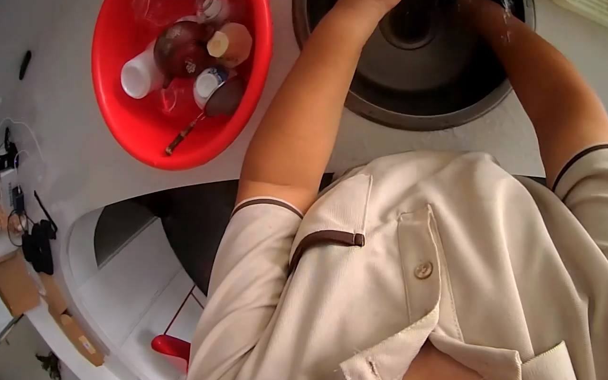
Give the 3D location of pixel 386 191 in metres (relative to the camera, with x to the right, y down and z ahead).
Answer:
(0.073, 0.002, 0.254)

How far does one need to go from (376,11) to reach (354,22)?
0.082ft

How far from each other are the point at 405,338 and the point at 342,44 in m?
0.23

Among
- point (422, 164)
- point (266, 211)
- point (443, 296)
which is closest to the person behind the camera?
point (443, 296)

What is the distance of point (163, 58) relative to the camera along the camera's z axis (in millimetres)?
321

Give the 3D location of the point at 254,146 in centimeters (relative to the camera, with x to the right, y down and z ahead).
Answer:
(-5.0, -4.2, 28.9)

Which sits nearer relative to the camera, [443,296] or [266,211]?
[443,296]

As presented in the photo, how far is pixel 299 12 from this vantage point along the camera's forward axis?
355mm

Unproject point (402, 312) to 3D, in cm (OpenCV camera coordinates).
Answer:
(5.8, 7.9, 16.6)

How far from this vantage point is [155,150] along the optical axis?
372 millimetres

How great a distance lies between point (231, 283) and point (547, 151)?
0.32 meters

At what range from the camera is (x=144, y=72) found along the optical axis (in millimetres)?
356

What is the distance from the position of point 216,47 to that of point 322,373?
1.173 feet

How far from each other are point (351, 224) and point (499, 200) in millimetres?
111

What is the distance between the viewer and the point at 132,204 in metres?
1.72

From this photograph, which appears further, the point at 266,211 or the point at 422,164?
the point at 422,164

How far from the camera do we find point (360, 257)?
19.4 centimetres

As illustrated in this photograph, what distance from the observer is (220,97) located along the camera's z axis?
1.186ft

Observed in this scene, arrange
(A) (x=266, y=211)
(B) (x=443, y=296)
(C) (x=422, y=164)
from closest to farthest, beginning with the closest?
(B) (x=443, y=296), (A) (x=266, y=211), (C) (x=422, y=164)

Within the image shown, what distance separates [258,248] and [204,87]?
0.781ft

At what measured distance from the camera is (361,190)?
0.25 metres

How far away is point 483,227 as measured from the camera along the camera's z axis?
166 mm
